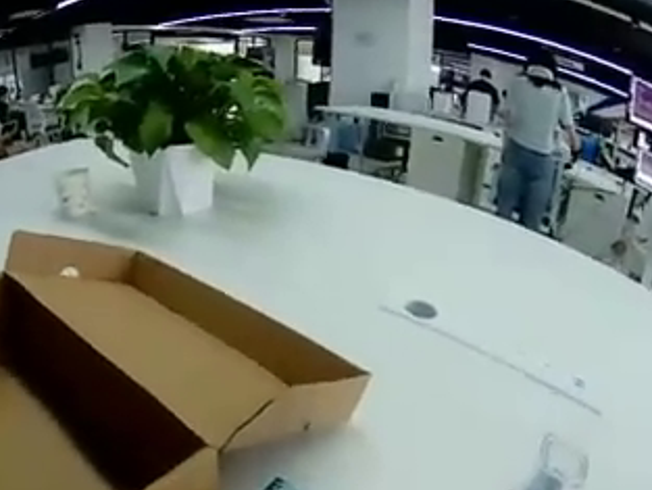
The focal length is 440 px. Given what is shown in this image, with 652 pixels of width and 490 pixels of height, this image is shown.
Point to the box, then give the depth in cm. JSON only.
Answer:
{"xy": [67, 430], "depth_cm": 26.2}

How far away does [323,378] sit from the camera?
1.070ft

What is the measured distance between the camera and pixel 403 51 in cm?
503.6

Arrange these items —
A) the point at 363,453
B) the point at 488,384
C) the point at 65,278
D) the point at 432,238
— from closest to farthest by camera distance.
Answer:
the point at 363,453
the point at 65,278
the point at 488,384
the point at 432,238

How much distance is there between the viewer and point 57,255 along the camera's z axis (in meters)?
0.370

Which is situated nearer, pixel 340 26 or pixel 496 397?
pixel 496 397

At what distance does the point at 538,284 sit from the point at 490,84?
220.98 inches

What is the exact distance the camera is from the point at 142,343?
284 mm

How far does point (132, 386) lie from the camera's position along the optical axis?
0.214 meters

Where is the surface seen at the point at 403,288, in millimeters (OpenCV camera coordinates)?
(100, 53, 566)

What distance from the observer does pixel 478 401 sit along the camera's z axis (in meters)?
0.376

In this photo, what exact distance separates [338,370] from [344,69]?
5558 mm

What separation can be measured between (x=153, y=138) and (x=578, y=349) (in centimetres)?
62.6

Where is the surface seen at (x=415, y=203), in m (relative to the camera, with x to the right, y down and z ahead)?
(0.202, -0.099, 0.979)

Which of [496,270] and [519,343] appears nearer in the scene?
[519,343]

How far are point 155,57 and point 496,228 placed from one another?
73.0 cm

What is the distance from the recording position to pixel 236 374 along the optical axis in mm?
311

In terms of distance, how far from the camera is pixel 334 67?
5.392m

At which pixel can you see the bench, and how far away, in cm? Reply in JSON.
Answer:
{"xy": [505, 326], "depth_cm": 51.8}
